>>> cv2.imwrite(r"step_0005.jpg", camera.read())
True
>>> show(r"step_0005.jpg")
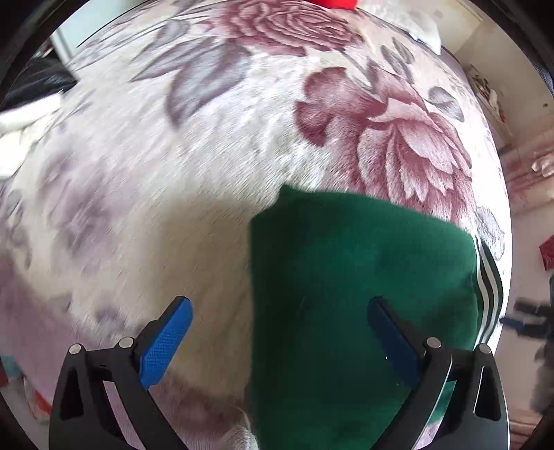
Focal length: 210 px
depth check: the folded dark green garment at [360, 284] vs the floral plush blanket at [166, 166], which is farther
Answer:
The floral plush blanket, by depth.
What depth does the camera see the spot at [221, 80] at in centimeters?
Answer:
Looks like 23.3 cm.
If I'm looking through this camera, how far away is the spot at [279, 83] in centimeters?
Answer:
It's roughly 24.8 cm from the lens.
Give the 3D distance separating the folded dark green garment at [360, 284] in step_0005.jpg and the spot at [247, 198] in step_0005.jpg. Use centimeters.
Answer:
Somewhere around 14.1 cm.
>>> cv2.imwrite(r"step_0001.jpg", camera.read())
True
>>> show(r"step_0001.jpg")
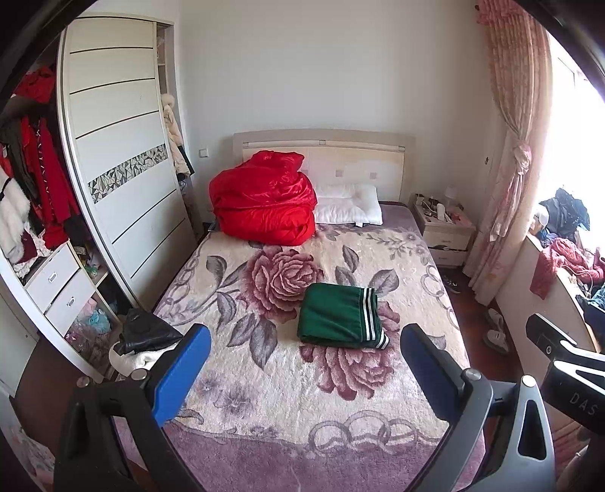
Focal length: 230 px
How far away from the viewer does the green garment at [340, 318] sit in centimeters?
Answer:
About 84.9 cm from the camera.
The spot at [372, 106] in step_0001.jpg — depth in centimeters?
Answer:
Roughly 174.7 cm from the viewpoint.
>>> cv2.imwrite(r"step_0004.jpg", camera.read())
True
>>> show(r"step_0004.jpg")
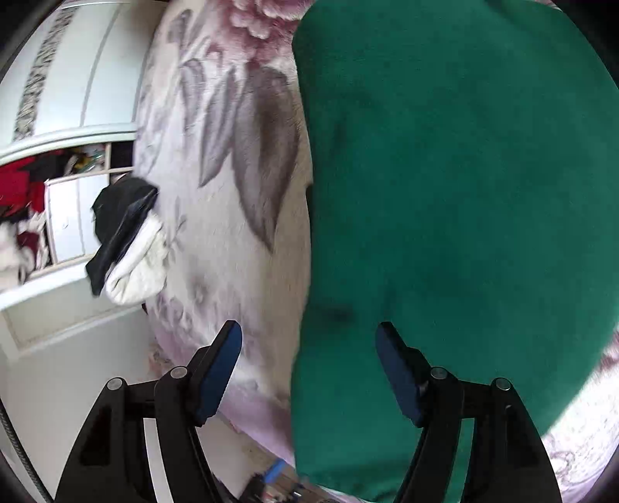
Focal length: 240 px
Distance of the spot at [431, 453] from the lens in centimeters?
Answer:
4.4 cm from the camera.
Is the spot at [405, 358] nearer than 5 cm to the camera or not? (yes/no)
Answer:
No.
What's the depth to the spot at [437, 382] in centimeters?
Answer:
I'd estimate 7.0 cm.
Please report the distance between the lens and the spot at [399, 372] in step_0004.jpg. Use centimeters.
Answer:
Depth: 8.9 cm.
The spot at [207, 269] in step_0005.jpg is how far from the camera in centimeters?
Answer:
19.6 cm, roughly.
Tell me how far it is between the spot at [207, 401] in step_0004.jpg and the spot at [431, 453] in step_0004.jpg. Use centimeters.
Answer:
The distance is about 7.6 cm.
